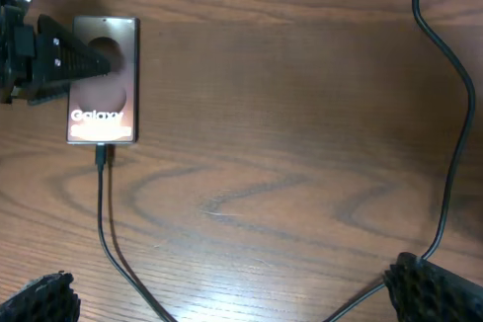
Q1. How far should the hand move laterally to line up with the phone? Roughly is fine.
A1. left 14 cm

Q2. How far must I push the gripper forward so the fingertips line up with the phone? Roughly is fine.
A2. 30 cm

